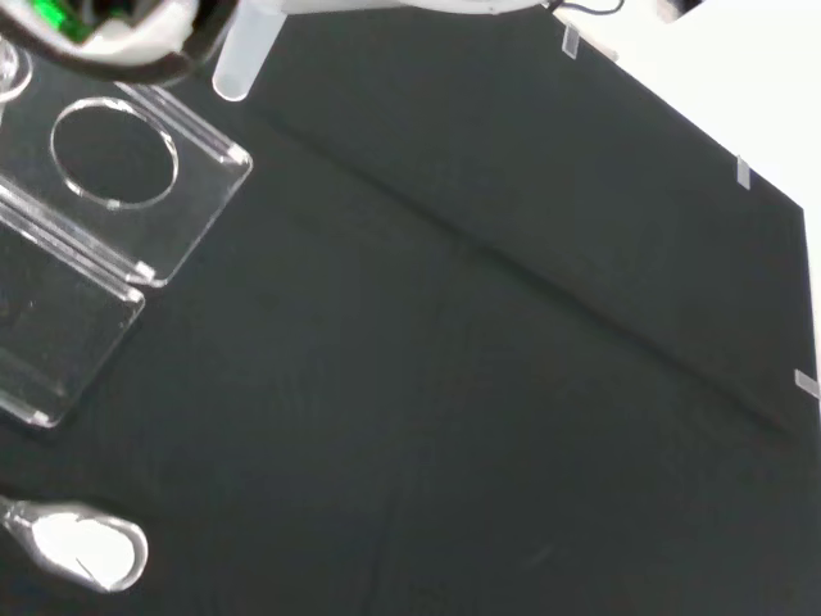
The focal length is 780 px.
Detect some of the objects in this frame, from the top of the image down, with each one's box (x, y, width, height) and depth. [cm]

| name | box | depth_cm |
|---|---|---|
| clear acrylic rack | [0, 40, 253, 387] | 49.1 |
| metal spoon | [0, 497, 149, 96] | 39.7 |

